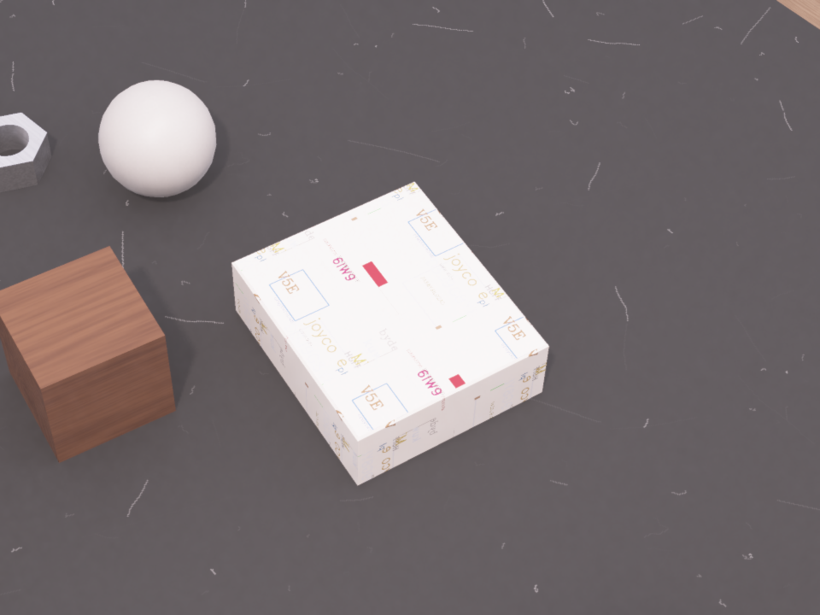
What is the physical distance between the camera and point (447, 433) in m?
0.578

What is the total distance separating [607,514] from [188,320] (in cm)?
16.3

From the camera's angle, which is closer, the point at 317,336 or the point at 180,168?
the point at 317,336

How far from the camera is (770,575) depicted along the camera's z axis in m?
0.554

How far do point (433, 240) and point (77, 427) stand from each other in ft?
0.450

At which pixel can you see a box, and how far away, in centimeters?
[389,330], 57.5 centimeters

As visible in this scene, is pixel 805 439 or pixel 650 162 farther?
pixel 650 162

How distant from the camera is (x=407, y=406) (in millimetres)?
556

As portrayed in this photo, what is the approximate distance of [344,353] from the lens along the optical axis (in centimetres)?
56.9

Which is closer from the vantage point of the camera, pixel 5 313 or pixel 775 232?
pixel 5 313

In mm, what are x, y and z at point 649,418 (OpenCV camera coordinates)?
(82, 38, 590)

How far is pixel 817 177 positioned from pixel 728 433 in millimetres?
128

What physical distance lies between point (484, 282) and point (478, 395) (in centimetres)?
4.2

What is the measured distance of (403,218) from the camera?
1.985 feet

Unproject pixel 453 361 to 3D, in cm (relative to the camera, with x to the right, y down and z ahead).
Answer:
(1.4, 1.8, 56.8)

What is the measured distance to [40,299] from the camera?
56.1 centimetres

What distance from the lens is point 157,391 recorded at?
57.3 cm

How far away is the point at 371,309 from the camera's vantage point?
580 millimetres

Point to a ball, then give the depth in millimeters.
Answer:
(157, 138), 613 millimeters
